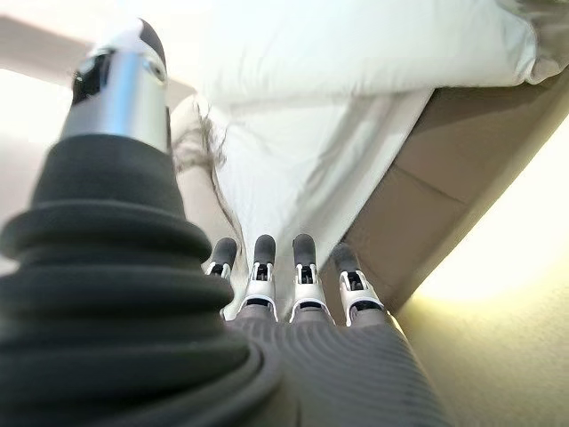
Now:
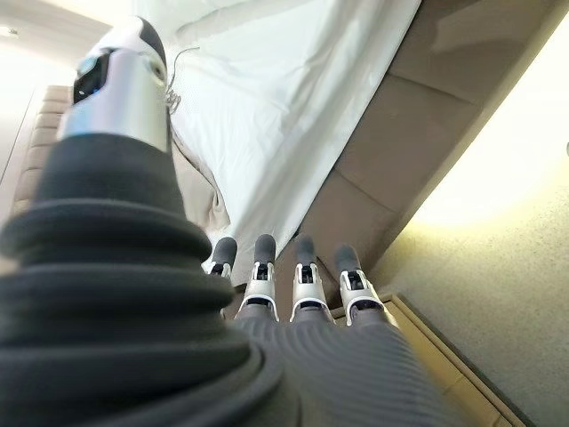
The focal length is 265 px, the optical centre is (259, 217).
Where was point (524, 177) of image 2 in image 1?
[525, 270]
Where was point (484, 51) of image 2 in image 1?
[472, 161]
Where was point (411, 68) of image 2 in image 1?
[410, 166]
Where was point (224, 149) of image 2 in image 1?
[252, 210]
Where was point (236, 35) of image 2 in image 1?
[272, 122]
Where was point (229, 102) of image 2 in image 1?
[261, 173]
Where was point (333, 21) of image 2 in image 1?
[342, 129]
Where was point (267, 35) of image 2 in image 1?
[293, 128]
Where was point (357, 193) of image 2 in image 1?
[362, 263]
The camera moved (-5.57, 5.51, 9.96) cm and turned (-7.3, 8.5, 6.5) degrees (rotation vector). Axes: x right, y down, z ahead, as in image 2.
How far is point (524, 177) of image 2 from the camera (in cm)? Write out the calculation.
Match in image 1: (525, 270)
Lens distortion: small
Corrected for the turn = (525, 270) rotated by (7.3, -8.5, -6.5) degrees = (456, 207)
Parallax in x = 456 - 524 = -68 px
Pixels from centre = 456 - 259 = 197 px
Depth = (focal length * move right - pixels from centre * move ahead) / parallax = (265 * (-5.57) - 197 * 9.96) / (-68) = (-1476.05 - 1962.12) / (-68) = -3438.17 / (-68) = 50.6 cm
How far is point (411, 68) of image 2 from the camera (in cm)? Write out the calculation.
Match in image 1: (410, 166)
Lens distortion: small
Corrected for the turn = (410, 166) rotated by (7.3, -8.5, -6.5) degrees = (358, 120)
Parallax in x = 358 - 411 = -53 px
Pixels from centre = 358 - 259 = 99 px
Depth = (focal length * move right - pixels from centre * move ahead) / parallax = (265 * (-5.57) - 99 * 9.96) / (-53) = (-1476.05 - 986.04) / (-53) = -2462.09 / (-53) = 46.5 cm
